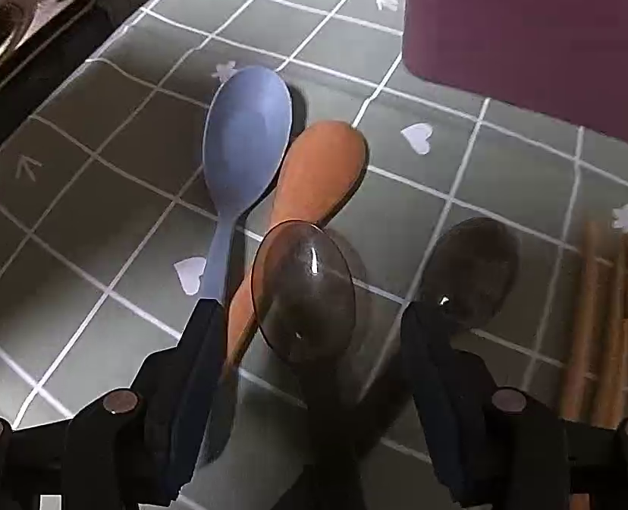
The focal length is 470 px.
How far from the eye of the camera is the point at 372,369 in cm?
15.0

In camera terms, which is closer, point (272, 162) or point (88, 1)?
point (272, 162)

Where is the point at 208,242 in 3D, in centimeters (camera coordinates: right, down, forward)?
(-4.0, -0.4, 17.5)

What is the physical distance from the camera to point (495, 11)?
16.2 cm

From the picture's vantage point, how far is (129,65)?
219 millimetres

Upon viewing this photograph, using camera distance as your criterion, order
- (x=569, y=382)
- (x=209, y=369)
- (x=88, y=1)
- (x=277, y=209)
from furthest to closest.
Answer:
(x=88, y=1)
(x=277, y=209)
(x=569, y=382)
(x=209, y=369)

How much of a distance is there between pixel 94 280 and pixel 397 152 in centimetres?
13.4

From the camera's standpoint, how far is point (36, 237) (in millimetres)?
174

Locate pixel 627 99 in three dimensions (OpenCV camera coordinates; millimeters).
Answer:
(144, -66, 170)

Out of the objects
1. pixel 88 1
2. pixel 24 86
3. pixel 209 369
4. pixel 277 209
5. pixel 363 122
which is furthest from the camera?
pixel 88 1

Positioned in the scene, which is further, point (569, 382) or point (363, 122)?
point (363, 122)

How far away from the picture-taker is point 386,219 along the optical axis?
17.6 centimetres

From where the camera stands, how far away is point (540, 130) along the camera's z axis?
0.635 feet

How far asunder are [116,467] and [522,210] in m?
0.168

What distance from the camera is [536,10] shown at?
153 mm

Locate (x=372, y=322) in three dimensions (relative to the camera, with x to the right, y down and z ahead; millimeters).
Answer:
(20, 23, 158)

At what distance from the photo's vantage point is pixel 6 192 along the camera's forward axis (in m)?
0.181

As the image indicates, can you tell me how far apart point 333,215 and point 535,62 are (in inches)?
4.47

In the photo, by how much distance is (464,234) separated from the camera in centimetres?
17.1

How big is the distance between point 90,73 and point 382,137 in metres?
0.157

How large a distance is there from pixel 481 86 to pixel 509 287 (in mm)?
100

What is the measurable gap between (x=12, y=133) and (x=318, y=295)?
182mm
